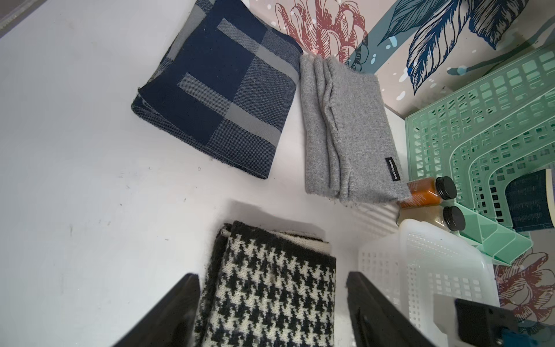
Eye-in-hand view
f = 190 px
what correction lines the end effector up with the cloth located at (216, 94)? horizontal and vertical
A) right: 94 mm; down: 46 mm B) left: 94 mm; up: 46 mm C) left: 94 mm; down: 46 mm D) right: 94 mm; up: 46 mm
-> B
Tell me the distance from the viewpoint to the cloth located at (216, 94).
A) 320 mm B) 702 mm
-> A
